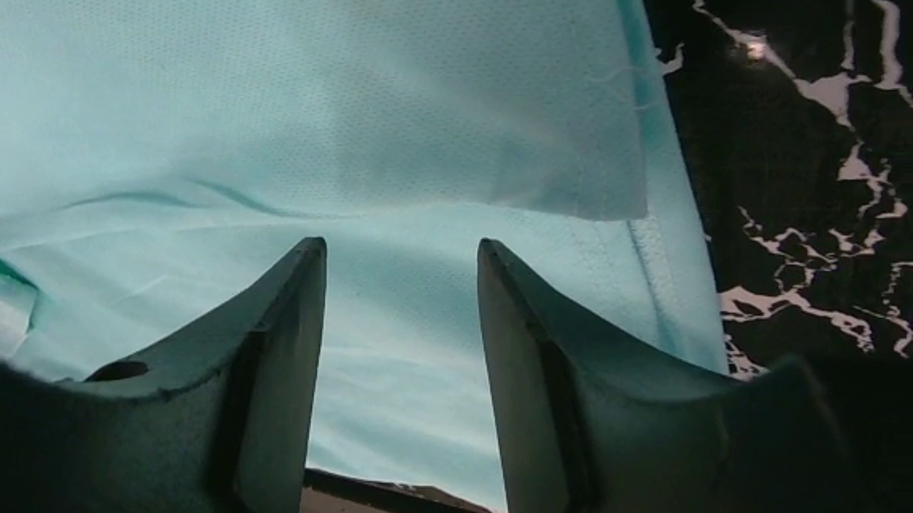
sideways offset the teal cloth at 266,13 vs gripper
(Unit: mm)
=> 32 mm to the left
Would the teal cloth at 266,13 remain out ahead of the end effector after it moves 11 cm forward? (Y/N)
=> N
